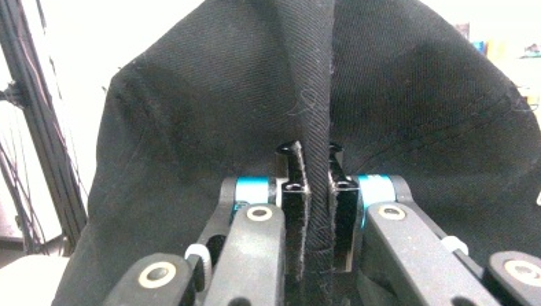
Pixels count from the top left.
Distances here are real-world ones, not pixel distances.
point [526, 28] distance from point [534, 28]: 6 cm
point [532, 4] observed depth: 220 cm
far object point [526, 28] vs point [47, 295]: point [526, 28]
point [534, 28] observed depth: 220 cm
